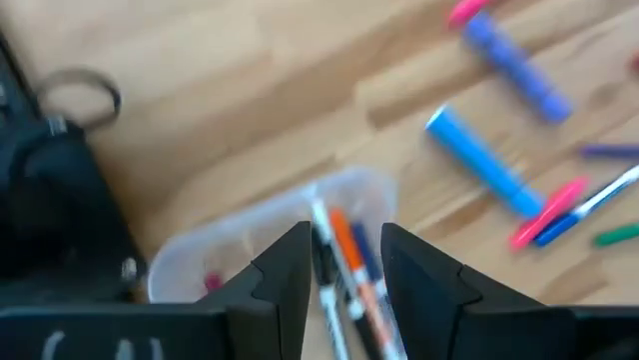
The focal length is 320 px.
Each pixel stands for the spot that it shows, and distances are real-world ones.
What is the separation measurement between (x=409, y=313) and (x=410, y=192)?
0.194 meters

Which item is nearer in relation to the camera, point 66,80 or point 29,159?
point 29,159

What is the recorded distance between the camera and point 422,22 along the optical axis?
0.281 meters

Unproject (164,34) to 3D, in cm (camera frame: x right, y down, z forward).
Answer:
(-12.2, -11.5, 24.8)

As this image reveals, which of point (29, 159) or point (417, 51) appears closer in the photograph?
point (29, 159)

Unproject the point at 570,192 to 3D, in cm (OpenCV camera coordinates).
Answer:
(21.9, 0.8, 28.2)

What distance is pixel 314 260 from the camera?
0.241 metres

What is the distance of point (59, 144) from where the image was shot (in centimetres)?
21.3

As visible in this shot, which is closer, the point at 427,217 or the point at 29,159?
the point at 29,159

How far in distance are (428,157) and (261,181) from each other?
5.51 inches

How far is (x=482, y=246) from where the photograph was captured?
0.272 m

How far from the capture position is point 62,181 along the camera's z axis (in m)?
0.210

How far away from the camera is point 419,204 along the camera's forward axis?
0.267m

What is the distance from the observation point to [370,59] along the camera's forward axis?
27.1 centimetres

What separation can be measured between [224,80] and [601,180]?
34.5cm

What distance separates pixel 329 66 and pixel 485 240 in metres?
0.196

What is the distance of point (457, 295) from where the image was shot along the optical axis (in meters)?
0.062
